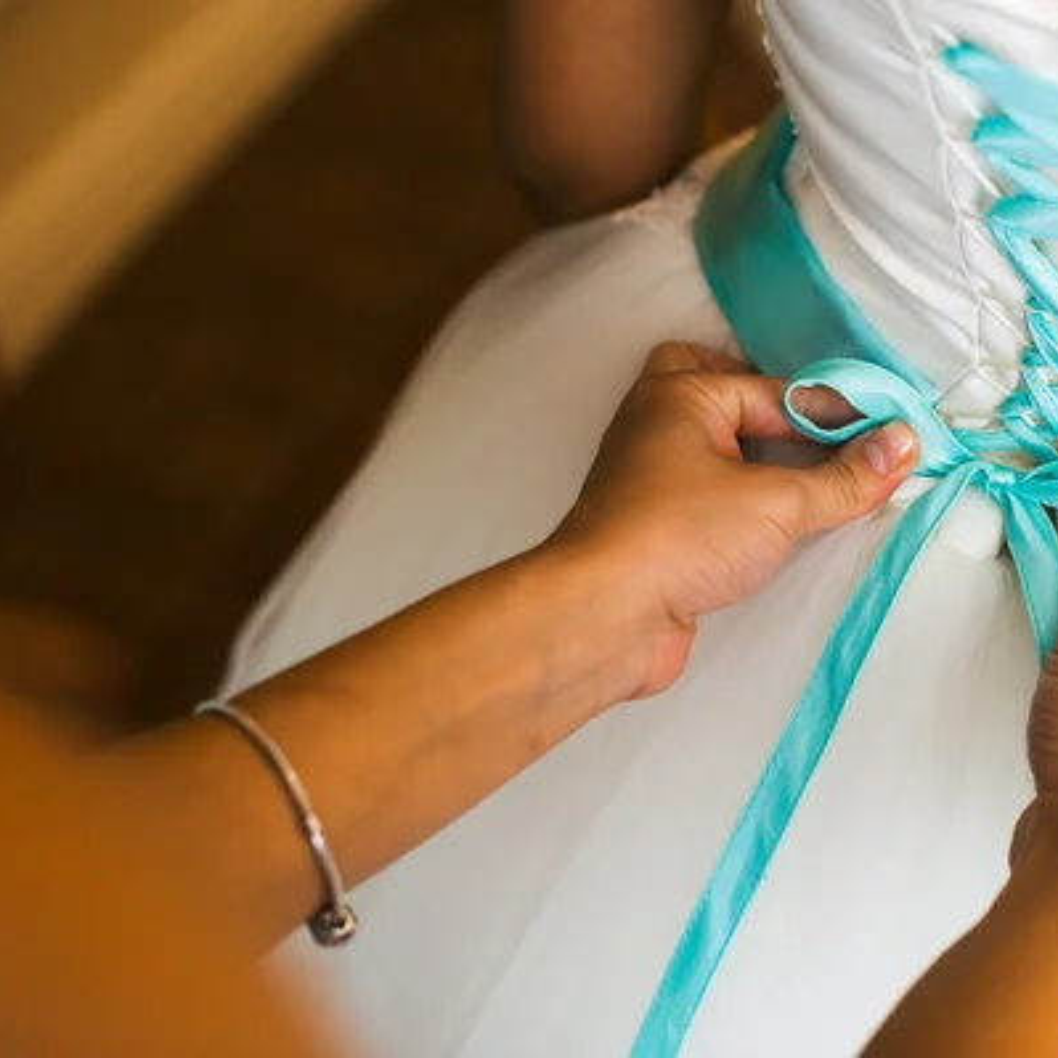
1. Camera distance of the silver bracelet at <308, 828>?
67 centimeters
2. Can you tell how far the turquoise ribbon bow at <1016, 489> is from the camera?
77 centimeters
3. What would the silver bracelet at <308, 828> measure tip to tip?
7 centimeters
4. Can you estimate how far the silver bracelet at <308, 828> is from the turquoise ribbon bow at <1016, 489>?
24 centimeters
